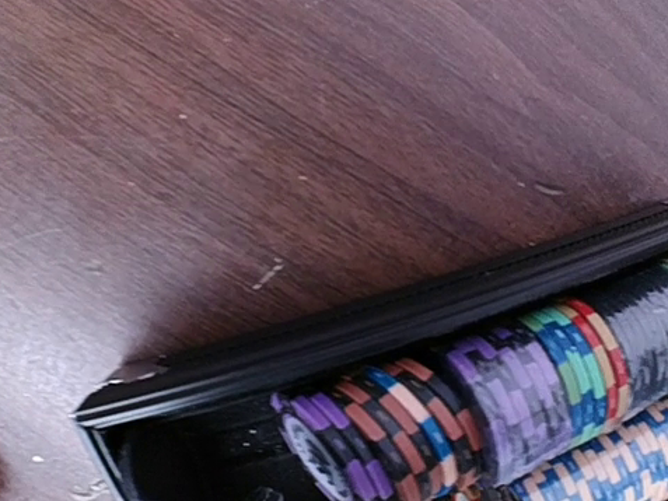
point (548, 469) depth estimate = 11.1 cm
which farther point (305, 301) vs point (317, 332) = point (305, 301)
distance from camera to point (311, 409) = 10.1 cm
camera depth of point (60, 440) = 12.6 cm
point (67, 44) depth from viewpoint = 11.1 cm
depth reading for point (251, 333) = 12.7 cm
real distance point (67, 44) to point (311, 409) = 11.6 cm
